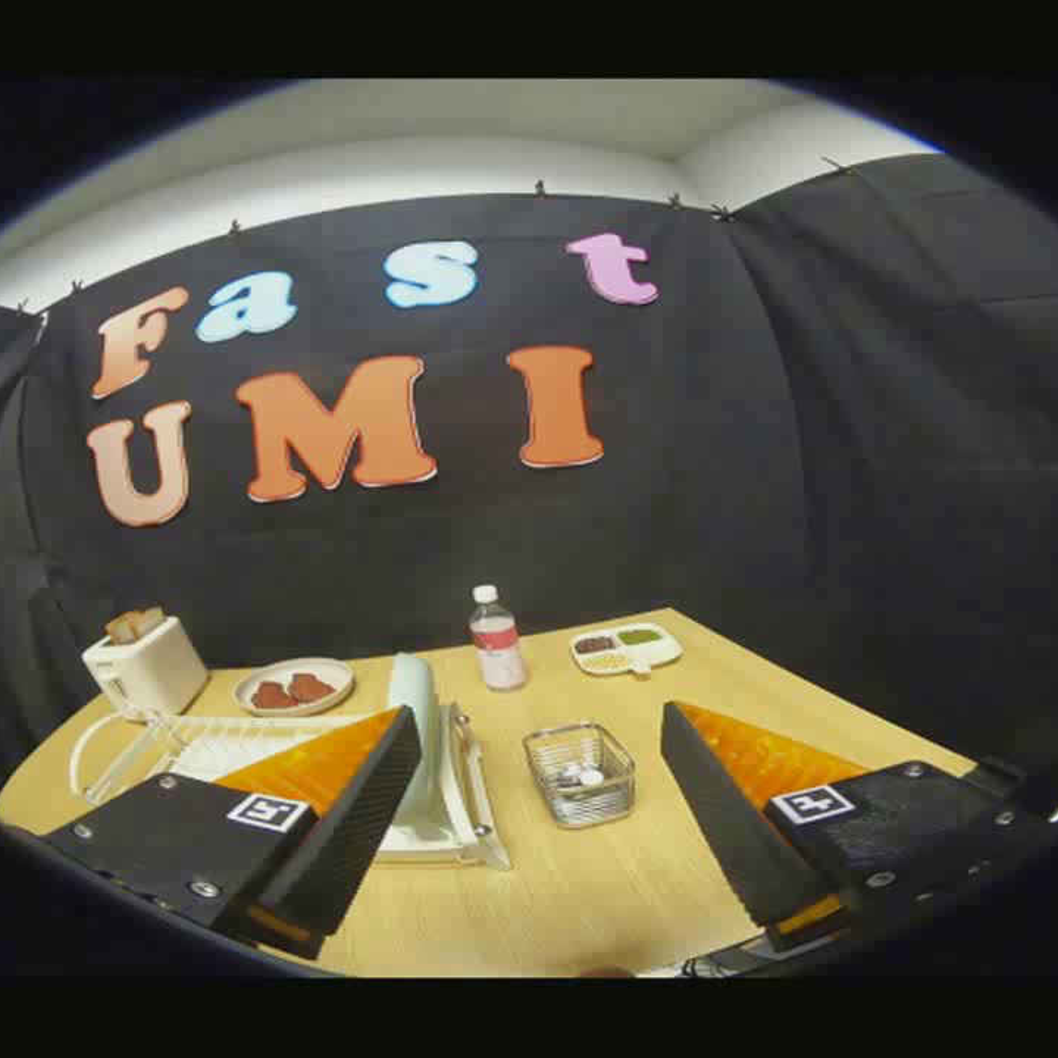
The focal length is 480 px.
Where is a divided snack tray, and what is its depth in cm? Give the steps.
Pixel: (626, 648)
Opposite edges: (572, 649), (682, 649)
Size in the image = 682 - 572 = 110 px
Actual size ≈ 17.0 cm
Depth = focal length · actual size / size in the image = 480 · 17.0 / 110 = 74.2 cm
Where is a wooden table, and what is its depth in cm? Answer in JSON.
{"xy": [570, 897], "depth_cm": 26.5}
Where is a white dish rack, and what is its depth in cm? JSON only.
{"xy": [259, 741], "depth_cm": 49.9}
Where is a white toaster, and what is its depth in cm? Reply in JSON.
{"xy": [144, 663], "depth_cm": 51.7}
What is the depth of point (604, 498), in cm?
84.7
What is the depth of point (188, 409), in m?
0.700
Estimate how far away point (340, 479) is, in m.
0.770
